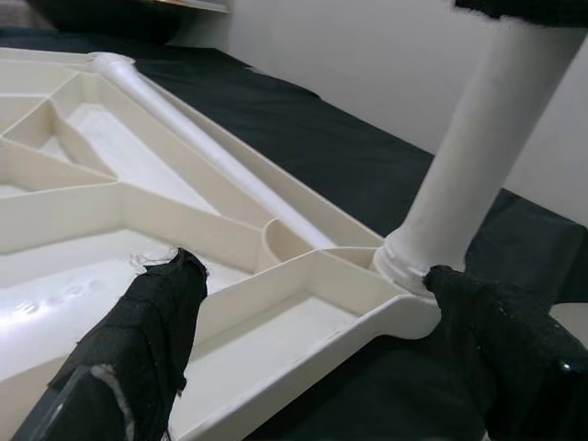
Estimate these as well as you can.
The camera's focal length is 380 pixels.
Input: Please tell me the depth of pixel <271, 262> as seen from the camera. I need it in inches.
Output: 9.6 inches
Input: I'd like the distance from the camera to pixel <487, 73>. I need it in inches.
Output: 7.4 inches
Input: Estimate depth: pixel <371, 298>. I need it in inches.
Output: 9.4 inches
